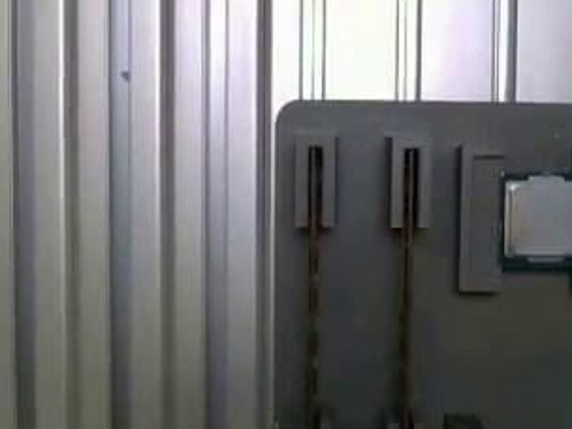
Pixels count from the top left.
For the log: distance between the CPU at [546, 219] and the spot at pixel [51, 49], in centimetres? A rough figure will do.
=> 21 cm
Estimate the camera's range to the ram at [405, 313]. I need it in centimetres. A rough figure will do.
=> 29 cm
How far off is the CPU at [546, 219] from whoever took this picture, in centimetres? A rough figure will do.
=> 28 cm
